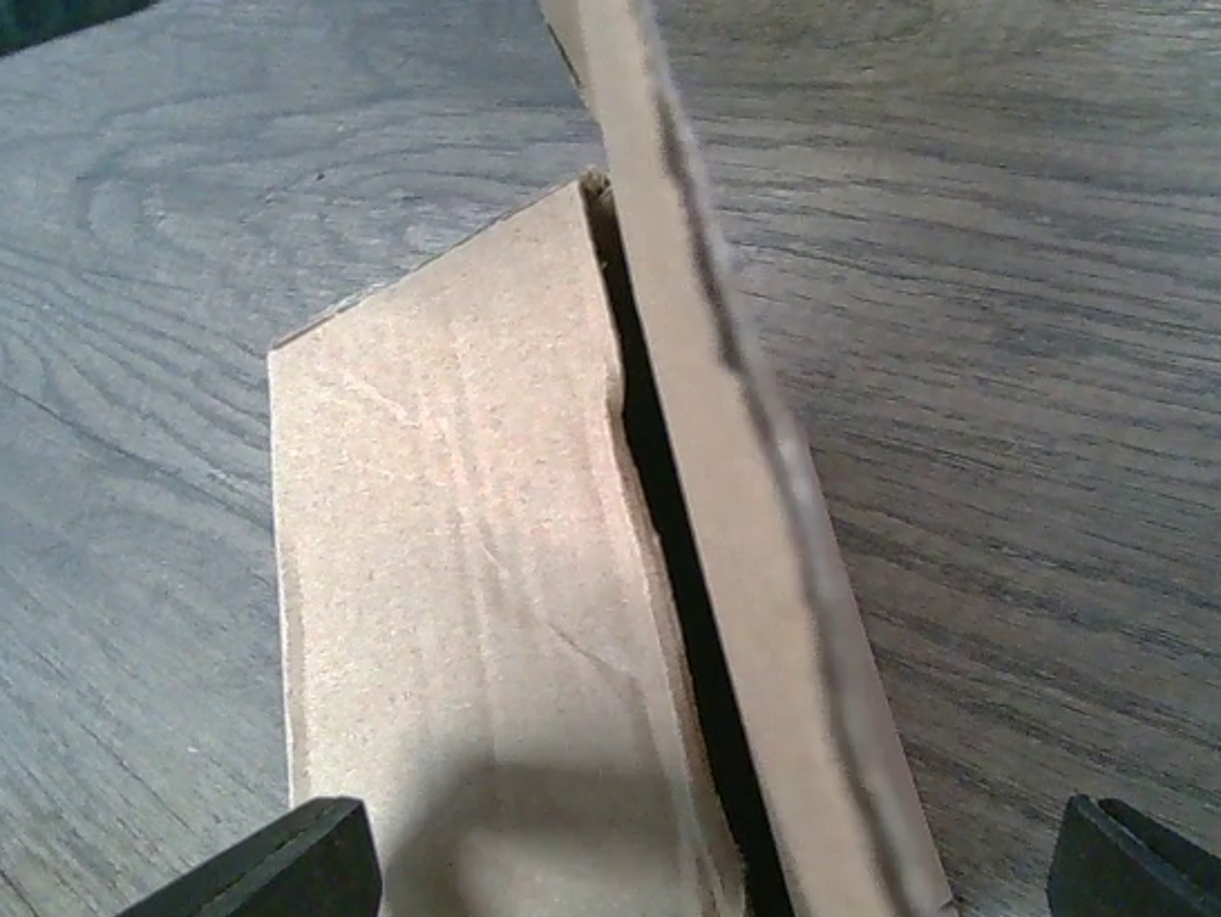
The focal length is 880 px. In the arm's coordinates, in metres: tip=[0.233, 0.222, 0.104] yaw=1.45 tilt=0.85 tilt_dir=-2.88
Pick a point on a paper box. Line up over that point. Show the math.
Paper box: at (578, 660)
Spot straight below the gripper: (714, 851)
Gap right in the picture ≈ -0.012 m
Gap up in the picture ≈ 0.020 m
Picture right, in the arm's axes = (cos(yaw), sin(yaw)) = (cos(1.45), sin(1.45)) = (0.121, 0.993)
Picture up, in the arm's axes = (-sin(yaw), cos(yaw)) = (-0.993, 0.121)
Move = gap right * picture right + gap up * picture up = -0.012 * (0.121, 0.993) + 0.020 * (-0.993, 0.121) = (-0.021, -0.009) m
Goal = tip + move = (0.233, 0.222) + (-0.021, -0.009) = (0.212, 0.213) m
Length of the move = sqrt((-0.021)^2 + (-0.009)^2) = 0.023 m
Lined up already (within 0.02 m)? 0.023 >= 0.02, so no
